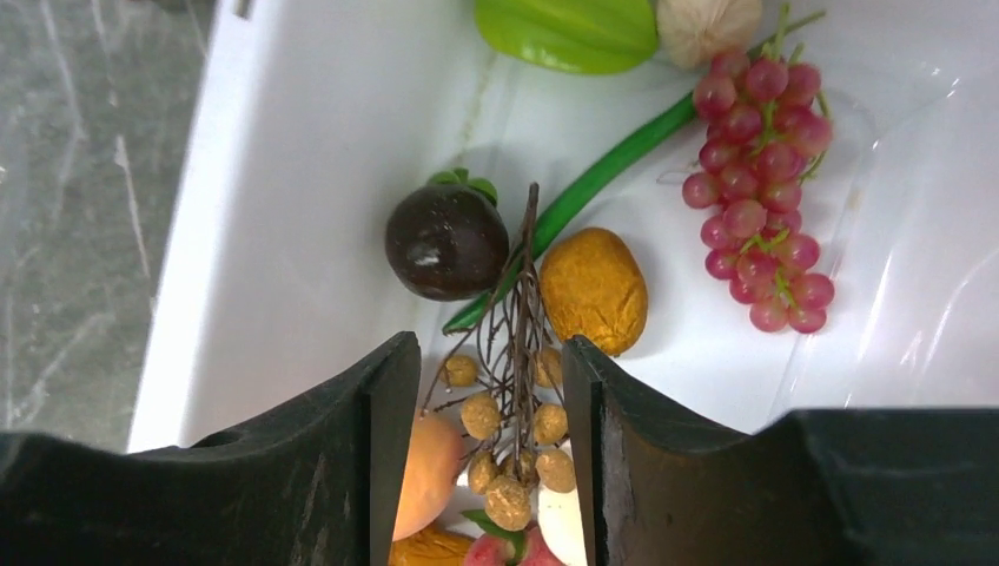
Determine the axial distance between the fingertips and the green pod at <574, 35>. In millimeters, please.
164 millimeters
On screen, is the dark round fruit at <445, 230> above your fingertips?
Yep
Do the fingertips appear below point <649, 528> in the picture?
Nope
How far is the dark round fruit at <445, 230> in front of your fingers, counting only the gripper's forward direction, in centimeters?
9.5 centimeters
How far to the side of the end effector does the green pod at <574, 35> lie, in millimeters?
36 millimeters right
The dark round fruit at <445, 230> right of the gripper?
Nope
